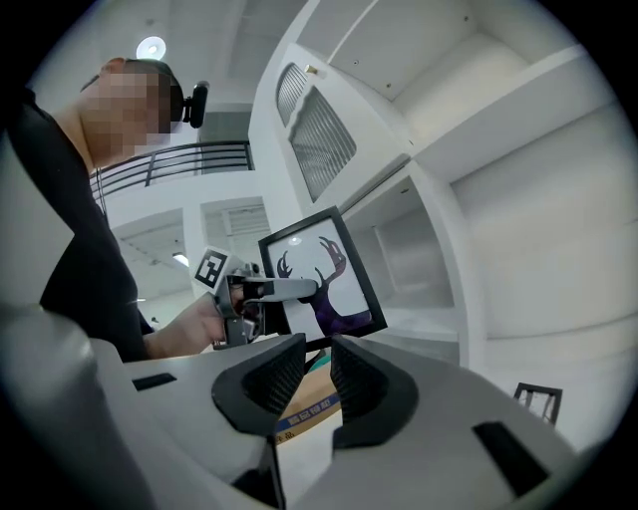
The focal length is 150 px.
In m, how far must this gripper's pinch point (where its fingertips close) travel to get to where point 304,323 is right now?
0.115

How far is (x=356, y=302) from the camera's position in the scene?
198 mm

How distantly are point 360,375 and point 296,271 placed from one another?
6.97 inches

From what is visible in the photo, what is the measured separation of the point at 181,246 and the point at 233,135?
2235mm

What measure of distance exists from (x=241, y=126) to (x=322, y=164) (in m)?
3.423

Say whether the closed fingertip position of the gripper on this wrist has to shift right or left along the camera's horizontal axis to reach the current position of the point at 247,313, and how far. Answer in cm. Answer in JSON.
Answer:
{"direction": "left", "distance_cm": 10.1}

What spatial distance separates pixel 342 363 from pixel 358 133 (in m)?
0.291

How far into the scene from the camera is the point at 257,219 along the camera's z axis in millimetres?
2541

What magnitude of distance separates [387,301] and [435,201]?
34.5 centimetres

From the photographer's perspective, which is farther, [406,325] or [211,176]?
[211,176]

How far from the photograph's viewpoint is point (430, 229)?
35.5cm

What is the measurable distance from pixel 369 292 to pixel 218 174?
7.214ft

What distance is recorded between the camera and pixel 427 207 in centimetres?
16.3

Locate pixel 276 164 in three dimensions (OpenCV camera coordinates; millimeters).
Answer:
(-348, -753, 1090)

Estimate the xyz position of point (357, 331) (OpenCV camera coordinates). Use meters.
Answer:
(0.052, 0.101, 0.188)

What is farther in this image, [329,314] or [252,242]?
[252,242]

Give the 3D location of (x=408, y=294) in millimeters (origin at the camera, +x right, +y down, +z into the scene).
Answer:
(269, 113, 409)

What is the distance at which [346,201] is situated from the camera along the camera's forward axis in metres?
0.259

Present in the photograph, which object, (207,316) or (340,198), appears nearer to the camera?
(207,316)

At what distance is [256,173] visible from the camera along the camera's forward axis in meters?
1.743

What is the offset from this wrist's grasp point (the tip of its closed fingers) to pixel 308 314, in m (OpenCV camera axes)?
(-0.009, 0.031, 0.105)

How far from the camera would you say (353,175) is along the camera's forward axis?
228mm

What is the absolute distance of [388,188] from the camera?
202 millimetres

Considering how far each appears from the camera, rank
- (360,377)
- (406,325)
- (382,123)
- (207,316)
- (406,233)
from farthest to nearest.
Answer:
(406,233) > (406,325) > (207,316) > (382,123) > (360,377)

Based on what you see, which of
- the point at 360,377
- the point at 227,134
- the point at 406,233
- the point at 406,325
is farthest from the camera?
the point at 227,134

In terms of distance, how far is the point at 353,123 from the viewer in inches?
7.64

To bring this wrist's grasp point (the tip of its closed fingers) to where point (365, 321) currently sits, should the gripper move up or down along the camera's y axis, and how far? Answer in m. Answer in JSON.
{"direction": "down", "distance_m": 0.034}
